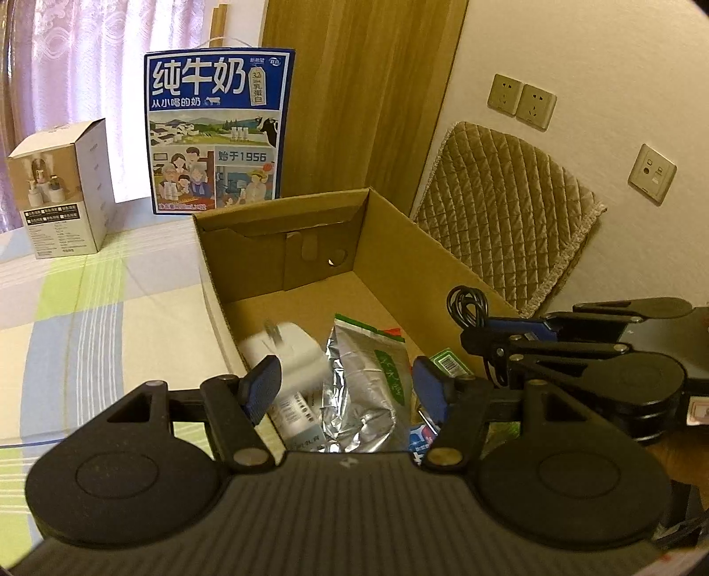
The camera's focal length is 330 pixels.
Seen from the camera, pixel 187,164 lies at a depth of 451 mm.
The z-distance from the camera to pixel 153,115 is 387 mm.
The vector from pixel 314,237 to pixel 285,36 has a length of 415 mm.
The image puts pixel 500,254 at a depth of 664 mm.
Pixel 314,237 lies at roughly 384 mm from the camera.
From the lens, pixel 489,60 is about 610 mm away.
